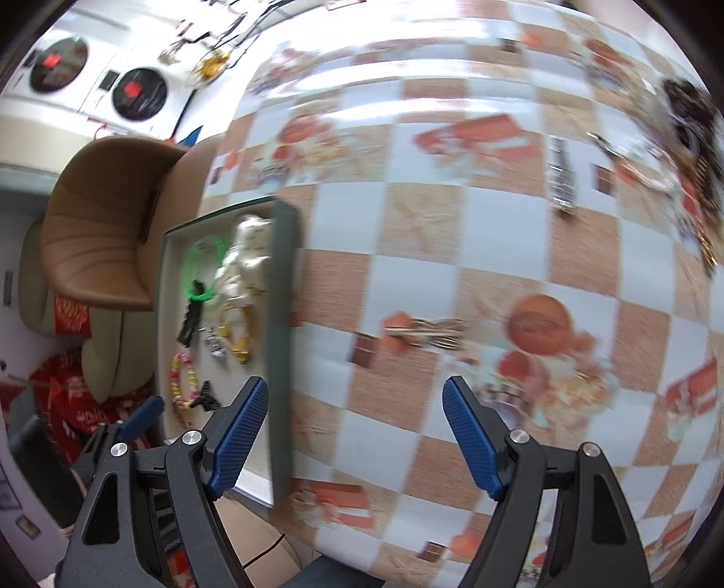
Between the point at column 242, row 116 and the checked tablecloth at pixel column 452, row 225, the object deeper in the scene is the point at column 242, row 116.
The distance between the lens and the point at column 273, row 208 is 229 mm.
The checked tablecloth at pixel column 452, row 225 lies at a distance from the point at column 242, row 116 of about 333 mm.
In this image, the depth of the point at column 302, row 249 is roughly 246 mm.
The direct distance between the point at column 493, row 163 and the point at column 501, row 91 works out to 88 mm.
Out of the point at column 573, row 433 and the point at column 493, row 163, closest to the camera is the point at column 573, row 433.
The camera sees the point at column 501, row 91 at a depth of 168 mm.
